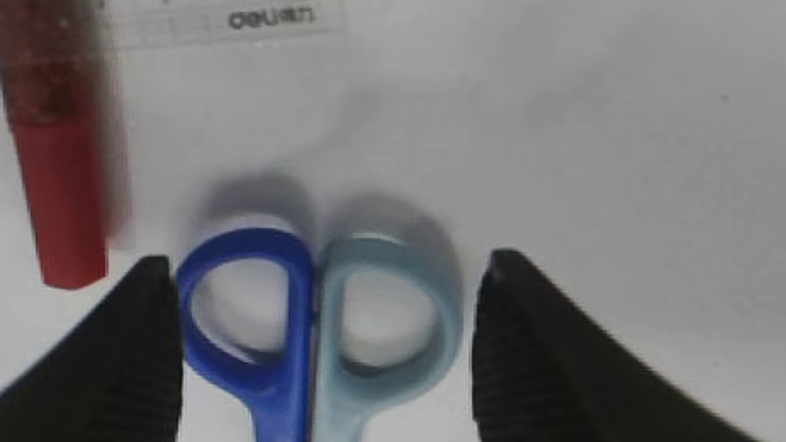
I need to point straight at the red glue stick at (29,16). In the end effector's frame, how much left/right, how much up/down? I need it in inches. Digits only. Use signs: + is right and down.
(-1.7, -1.3)
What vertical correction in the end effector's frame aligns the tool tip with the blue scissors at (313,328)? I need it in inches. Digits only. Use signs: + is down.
1.1
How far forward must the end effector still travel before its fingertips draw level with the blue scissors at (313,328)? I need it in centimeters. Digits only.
2.3
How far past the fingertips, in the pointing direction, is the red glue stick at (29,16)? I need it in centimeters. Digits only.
2.0
